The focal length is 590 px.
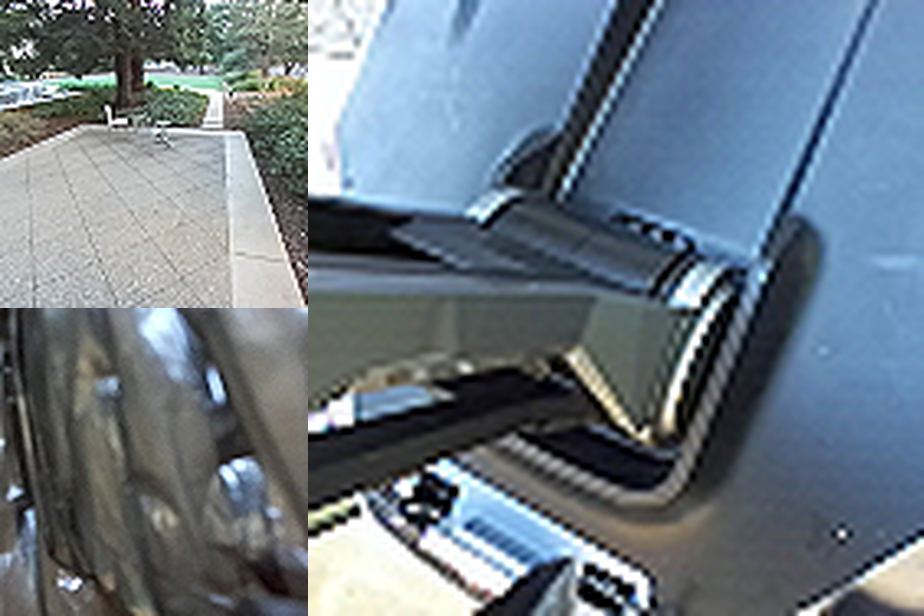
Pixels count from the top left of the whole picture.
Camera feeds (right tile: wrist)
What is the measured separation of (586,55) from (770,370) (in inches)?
11.56

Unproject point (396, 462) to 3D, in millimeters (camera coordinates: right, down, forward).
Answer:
(-74, 53, 213)

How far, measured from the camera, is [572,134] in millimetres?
490

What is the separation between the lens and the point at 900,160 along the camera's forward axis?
369 mm

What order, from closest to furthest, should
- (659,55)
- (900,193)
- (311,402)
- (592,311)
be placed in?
1. (311,402)
2. (592,311)
3. (900,193)
4. (659,55)

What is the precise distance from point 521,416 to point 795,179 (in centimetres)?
24.8

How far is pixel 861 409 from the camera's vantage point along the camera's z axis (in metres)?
0.36

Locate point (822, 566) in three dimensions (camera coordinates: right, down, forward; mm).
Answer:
(131, 165, 363)

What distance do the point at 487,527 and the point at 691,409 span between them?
7.89 inches

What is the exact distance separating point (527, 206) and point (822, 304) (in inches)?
8.21

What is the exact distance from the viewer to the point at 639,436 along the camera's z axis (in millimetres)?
348

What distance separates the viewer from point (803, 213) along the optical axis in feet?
1.28

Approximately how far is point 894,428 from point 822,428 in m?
0.04

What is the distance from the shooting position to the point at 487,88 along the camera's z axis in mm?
522

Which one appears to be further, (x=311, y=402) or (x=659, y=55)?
(x=659, y=55)

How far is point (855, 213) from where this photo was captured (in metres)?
0.38

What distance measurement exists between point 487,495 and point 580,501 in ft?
0.26

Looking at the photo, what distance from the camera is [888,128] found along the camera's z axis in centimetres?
37.5

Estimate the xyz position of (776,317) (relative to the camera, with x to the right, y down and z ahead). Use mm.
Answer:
(106, 7, 383)

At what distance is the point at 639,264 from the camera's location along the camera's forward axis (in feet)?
1.17

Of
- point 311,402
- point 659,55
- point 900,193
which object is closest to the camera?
point 311,402

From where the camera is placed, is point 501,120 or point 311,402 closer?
point 311,402

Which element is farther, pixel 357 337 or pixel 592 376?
pixel 592 376
